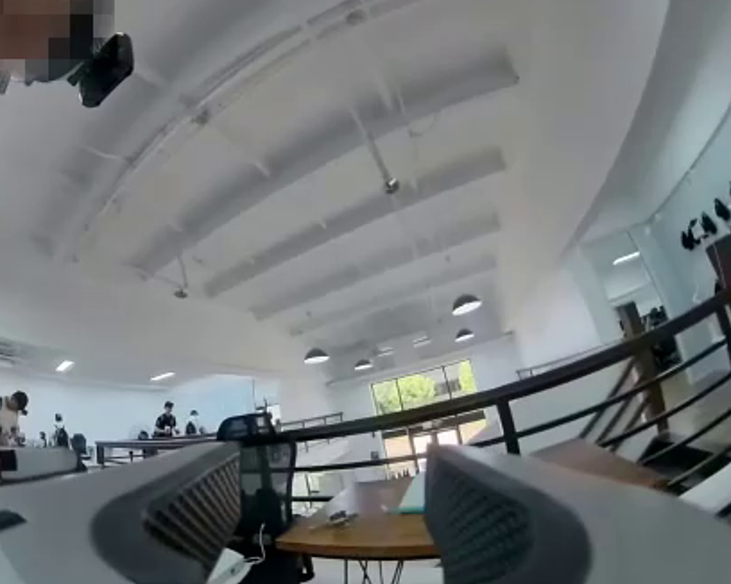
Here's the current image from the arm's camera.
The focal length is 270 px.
distance the point at [391, 549] to the table at [362, 538] - 0.10 meters
